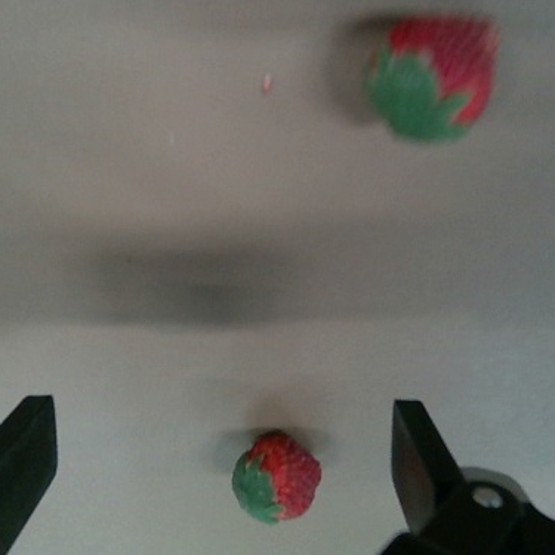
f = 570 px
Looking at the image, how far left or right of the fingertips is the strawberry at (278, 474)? 1.6 cm to the right
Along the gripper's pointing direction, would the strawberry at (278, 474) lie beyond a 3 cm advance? yes
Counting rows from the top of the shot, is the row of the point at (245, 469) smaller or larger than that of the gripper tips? larger
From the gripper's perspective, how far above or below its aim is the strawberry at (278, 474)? 5.5 cm down
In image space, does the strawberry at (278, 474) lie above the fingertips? no
